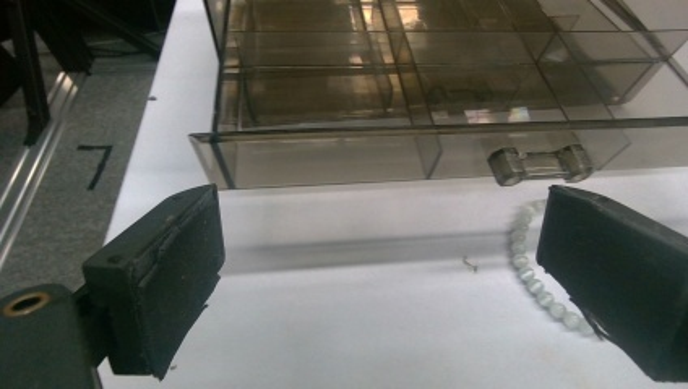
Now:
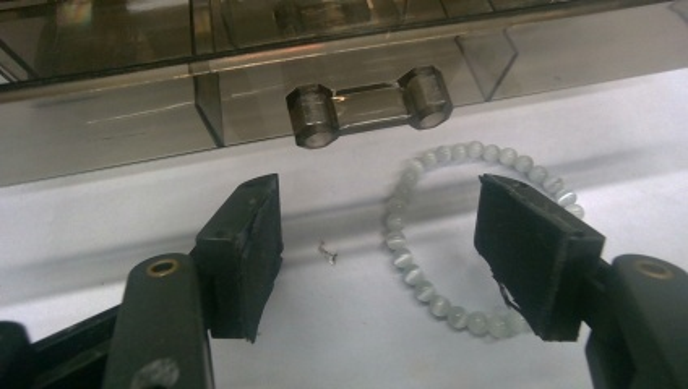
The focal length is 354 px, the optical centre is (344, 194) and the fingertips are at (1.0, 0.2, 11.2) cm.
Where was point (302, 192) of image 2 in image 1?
[446, 220]
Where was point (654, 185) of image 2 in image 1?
out of view
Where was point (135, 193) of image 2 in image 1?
[322, 206]
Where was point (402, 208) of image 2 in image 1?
[523, 239]
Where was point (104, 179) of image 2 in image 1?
[299, 193]
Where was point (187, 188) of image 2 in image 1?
[359, 207]
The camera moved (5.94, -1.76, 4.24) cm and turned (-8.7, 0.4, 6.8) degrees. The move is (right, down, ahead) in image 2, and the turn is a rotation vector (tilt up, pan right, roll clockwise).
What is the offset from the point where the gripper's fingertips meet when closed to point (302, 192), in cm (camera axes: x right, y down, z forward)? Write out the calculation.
Match in image 1: (446, 220)
Lens distortion: small
Corrected for the turn = (446, 220) rotated by (8.7, -0.4, -6.8) degrees = (443, 154)
Shift in x = 443 - 302 = 141 px
Pixels from centre = 443 - 344 = 99 px
Depth = (focal length * move right - pixels from centre * move ahead) / shift = (354 * 5.94 - 99 * 4.24) / 141 = (2102.76 - 419.76) / 141 = 1683 / 141 = 11.9 cm
Right of the camera = (x - centre x) * depth / focal length = (302 - 344) * 11.9 / 354 = -1.4 cm
Down from the camera = (y - centre y) * depth / focal length = (192 - 194) * 11.9 / 354 = -0.1 cm
From the fingertips = (right, down, depth) - fingertips = (-1.4, -0.1, 11.9) - (1.0, 0.2, 11.2) = (-2.4, -0.3, 0.7) cm
Between the fingers? maybe
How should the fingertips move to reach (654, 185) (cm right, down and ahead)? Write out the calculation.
Match in image 1: out of view, so can't triangulate
Depth by eye ~ 12.2 cm
Right of the camera = (x - centre x) * depth / focal length = (654 - 344) * 12.2 / 354 = 10.7 cm
Down from the camera = (y - centre y) * depth / focal length = (185 - 194) * 12.2 / 354 = -0.3 cm
From the fingertips = (right, down, depth) - fingertips = (10.7, -0.3, 12.2) - (1.0, 0.2, 11.2) = (9.7, -0.5, 1.0) cm
Between the fingers? no
